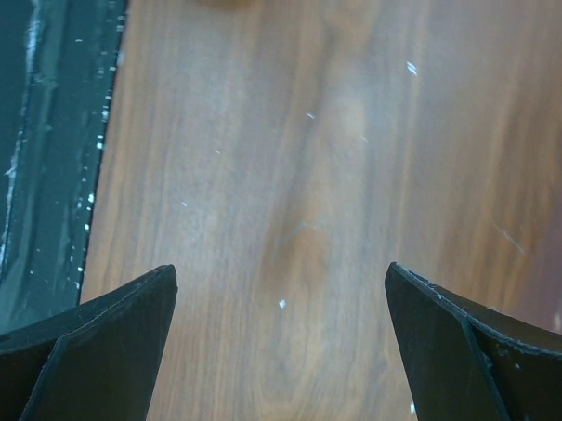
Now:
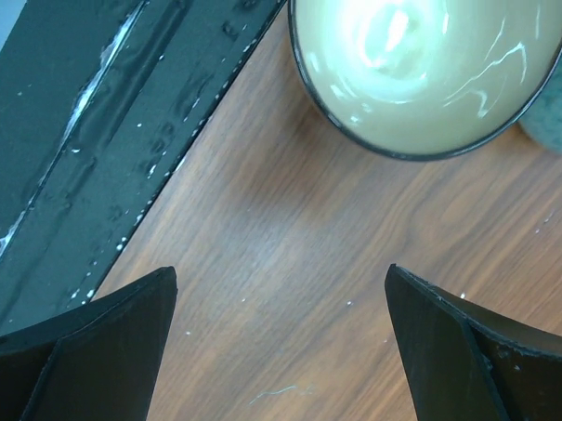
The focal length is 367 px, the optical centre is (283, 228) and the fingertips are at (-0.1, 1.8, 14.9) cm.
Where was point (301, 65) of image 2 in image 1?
out of view
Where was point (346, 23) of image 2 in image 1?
out of view
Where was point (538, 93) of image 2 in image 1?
out of view
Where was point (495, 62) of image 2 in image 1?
out of view
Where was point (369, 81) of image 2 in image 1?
out of view
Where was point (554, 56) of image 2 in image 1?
out of view
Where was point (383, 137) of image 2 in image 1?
out of view
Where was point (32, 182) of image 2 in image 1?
[17, 116]
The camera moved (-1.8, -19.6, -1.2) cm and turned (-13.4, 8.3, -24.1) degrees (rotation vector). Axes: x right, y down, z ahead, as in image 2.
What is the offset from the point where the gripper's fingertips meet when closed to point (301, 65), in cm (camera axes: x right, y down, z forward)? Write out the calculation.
In image 1: out of view, so can't triangulate
Depth by eye ~ 16.0 cm
Right of the camera = (x - centre x) * depth / focal length = (301 - 283) * 16.0 / 367 = 0.8 cm
Down from the camera = (y - centre y) * depth / focal length = (65 - 228) * 16.0 / 367 = -7.1 cm
From the fingertips = (right, down, depth) - fingertips = (0.8, -7.1, 16.0) - (-0.1, 1.8, 14.9) = (0.9, -8.9, 1.1) cm
Is that point where the fingertips would close? no
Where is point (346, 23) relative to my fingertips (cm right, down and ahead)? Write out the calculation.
In image 1: out of view, so can't triangulate
Depth by eye ~ 20.4 cm
Right of the camera = (x - centre x) * depth / focal length = (346 - 283) * 20.4 / 367 = 3.5 cm
Down from the camera = (y - centre y) * depth / focal length = (23 - 228) * 20.4 / 367 = -11.4 cm
From the fingertips = (right, down, depth) - fingertips = (3.5, -11.4, 20.4) - (-0.1, 1.8, 14.9) = (3.6, -13.2, 5.5) cm
Is that point where the fingertips would close? no
